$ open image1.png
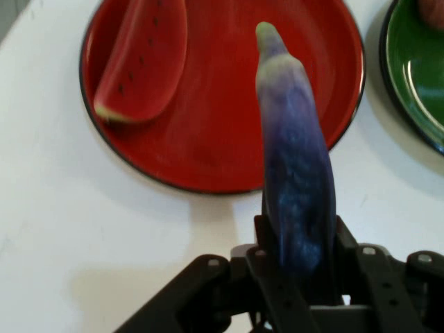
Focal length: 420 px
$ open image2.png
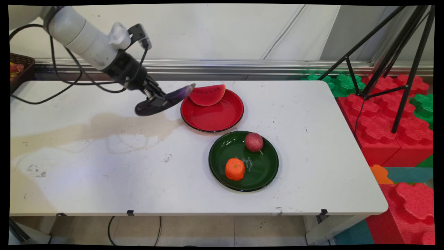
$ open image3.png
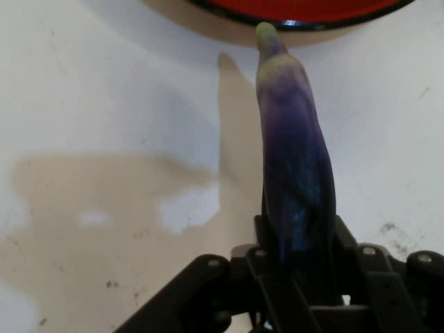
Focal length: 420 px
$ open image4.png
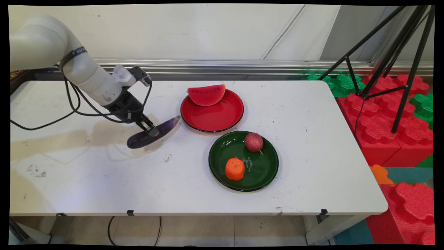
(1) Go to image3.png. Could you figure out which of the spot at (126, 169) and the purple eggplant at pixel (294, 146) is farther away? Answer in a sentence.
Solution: Between the spot at (126, 169) and the purple eggplant at pixel (294, 146), the greater distance from the camera belongs to the spot at (126, 169).
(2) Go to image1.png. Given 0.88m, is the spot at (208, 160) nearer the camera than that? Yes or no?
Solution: Yes
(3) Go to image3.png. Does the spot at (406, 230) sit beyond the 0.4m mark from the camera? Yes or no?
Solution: No
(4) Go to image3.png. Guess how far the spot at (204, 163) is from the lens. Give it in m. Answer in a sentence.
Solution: Measured from the camera, the spot at (204, 163) is 0.246m away.
